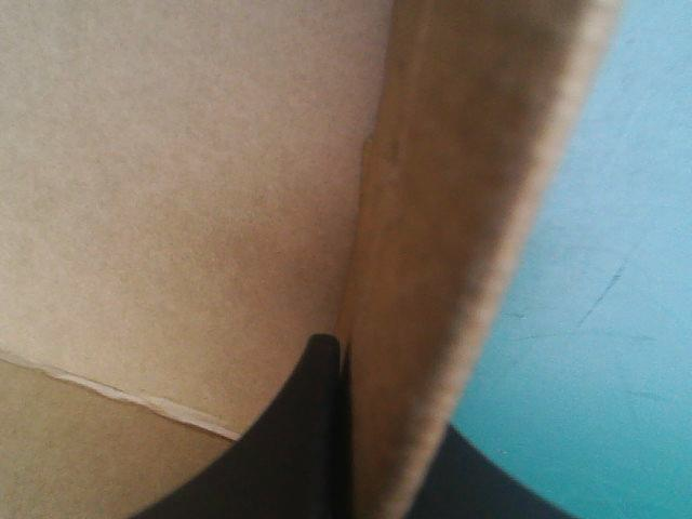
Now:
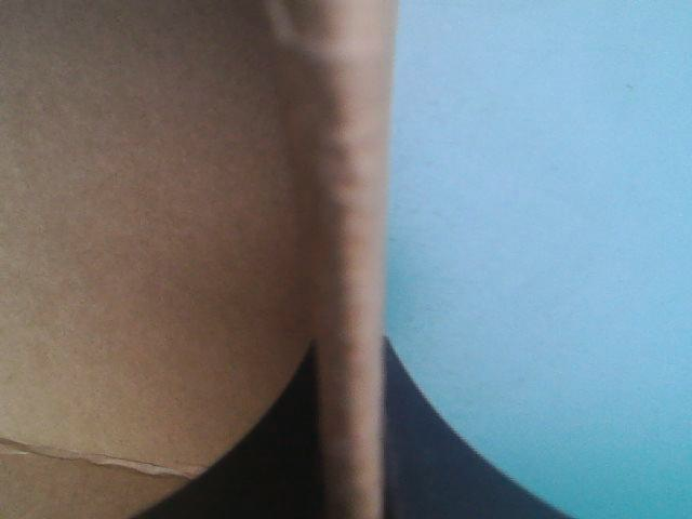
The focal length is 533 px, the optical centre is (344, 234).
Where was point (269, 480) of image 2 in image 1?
on the gripper
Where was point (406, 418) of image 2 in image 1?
on the gripper
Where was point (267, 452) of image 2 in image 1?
on the gripper
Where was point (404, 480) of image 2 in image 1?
on the gripper
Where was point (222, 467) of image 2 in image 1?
on the gripper
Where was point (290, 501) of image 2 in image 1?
on the gripper
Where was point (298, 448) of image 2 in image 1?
on the gripper
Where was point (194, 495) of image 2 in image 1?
on the gripper
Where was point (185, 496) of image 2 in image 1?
on the gripper
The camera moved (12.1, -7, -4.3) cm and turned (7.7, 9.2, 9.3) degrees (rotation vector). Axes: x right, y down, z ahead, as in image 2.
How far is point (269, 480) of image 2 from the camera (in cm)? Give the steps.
Match in image 1: it moves with the camera, so can't triangulate
Depth ~ 6.7 cm
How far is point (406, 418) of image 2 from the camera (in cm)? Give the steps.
Match in image 1: it moves with the camera, so can't triangulate
Depth ~ 8.5 cm
